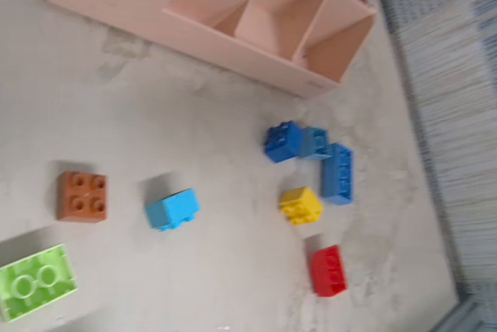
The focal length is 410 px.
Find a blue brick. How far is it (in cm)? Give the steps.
Location: (337, 165)
Edges: (337, 143), (337, 204)
Apparent size = 204 - 143 = 61 px
True size ~ 6.8 cm
Depth = focal length * true size / apparent size = 410 * 6.8 / 61 = 45.7 cm
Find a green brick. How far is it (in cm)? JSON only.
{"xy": [37, 279], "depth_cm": 25.8}
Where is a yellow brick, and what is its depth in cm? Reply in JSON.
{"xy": [300, 203], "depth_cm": 42.0}
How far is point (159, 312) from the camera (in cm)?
32.6
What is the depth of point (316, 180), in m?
0.48
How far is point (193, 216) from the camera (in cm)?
32.9
